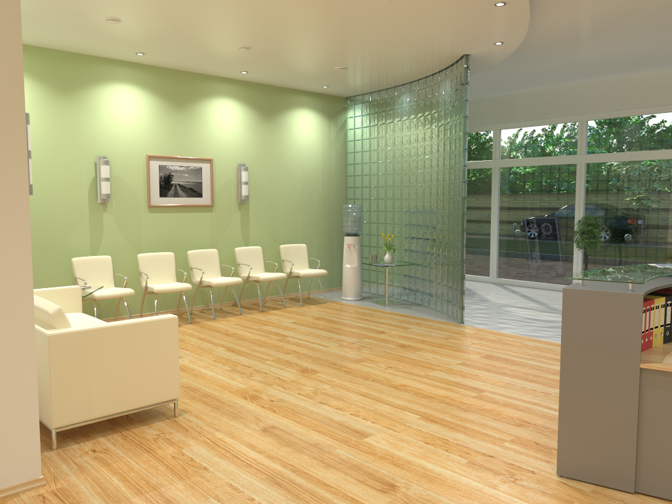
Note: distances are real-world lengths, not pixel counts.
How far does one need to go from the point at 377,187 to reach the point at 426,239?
152 centimetres

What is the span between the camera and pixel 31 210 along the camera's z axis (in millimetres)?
6828

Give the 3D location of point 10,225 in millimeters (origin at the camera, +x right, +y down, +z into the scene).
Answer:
(-1683, -138, 3012)

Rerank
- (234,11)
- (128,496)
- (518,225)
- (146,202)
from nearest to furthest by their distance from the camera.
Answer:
(128,496), (234,11), (146,202), (518,225)

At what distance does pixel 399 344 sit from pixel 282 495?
3433 millimetres

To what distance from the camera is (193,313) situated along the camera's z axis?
8.13 metres

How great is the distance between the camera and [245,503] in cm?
301

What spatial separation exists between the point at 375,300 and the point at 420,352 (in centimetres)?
321

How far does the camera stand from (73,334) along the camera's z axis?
3.67m

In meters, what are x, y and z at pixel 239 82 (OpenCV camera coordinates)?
(-1.42, -2.51, 8.62)

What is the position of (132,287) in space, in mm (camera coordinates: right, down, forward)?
(-2691, 474, 7710)

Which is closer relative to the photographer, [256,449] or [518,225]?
[256,449]

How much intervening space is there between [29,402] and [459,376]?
346 cm

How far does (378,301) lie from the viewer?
9.04m

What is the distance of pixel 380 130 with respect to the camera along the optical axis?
946cm

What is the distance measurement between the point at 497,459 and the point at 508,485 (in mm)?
337

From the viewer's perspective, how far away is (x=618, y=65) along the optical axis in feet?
27.4

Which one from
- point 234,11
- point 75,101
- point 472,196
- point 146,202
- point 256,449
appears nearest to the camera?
point 256,449

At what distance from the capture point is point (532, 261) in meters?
10.6

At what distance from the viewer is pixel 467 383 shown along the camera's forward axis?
16.4 ft

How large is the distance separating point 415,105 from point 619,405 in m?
6.36

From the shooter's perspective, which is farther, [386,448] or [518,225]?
[518,225]

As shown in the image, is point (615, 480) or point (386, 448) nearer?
point (615, 480)
